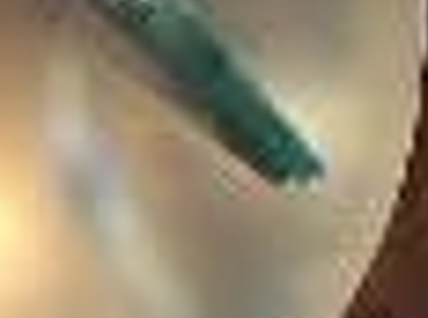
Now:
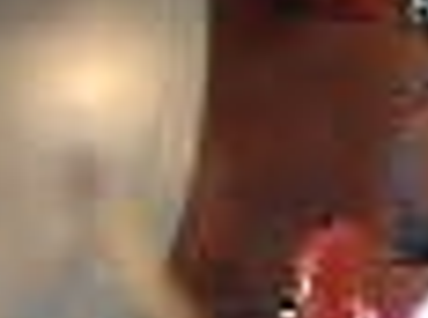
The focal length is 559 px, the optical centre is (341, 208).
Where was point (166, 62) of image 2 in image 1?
[386, 116]
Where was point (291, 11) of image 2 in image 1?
out of view
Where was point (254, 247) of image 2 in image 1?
[422, 303]
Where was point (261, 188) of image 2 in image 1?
out of view
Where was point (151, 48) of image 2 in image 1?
[362, 93]
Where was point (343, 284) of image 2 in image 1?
out of view
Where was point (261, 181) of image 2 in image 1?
out of view
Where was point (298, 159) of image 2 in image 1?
out of view
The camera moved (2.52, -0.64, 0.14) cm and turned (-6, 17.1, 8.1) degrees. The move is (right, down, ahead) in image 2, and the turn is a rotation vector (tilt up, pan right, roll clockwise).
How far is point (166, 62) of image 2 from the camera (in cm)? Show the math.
In image 1: (386, 116)
Lens distortion: too large to triangulate
Depth ≈ 54.9 cm
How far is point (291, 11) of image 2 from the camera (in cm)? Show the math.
In image 1: out of view, so can't triangulate
Depth ≈ 216.6 cm
